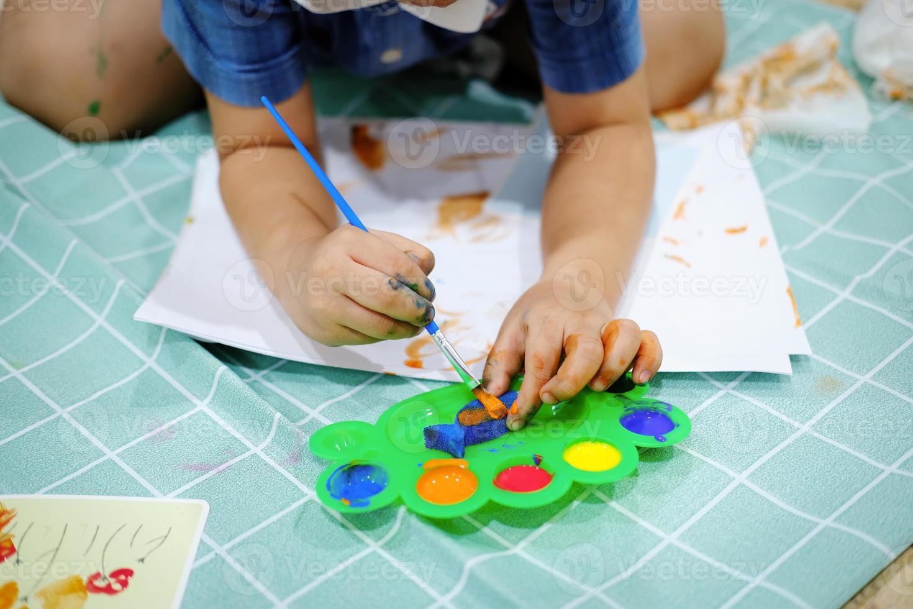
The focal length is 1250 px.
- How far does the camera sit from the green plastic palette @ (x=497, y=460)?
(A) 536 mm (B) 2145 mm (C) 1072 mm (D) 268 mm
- (A) 536 mm
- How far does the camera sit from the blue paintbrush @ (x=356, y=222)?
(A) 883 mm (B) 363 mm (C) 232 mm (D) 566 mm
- (D) 566 mm
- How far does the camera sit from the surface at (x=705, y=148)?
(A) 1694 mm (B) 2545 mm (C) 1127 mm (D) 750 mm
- (D) 750 mm
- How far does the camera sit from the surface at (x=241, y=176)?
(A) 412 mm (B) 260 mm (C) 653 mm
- (C) 653 mm
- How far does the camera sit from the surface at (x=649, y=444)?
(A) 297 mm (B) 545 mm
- (B) 545 mm
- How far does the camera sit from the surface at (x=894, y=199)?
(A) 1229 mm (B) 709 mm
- (B) 709 mm
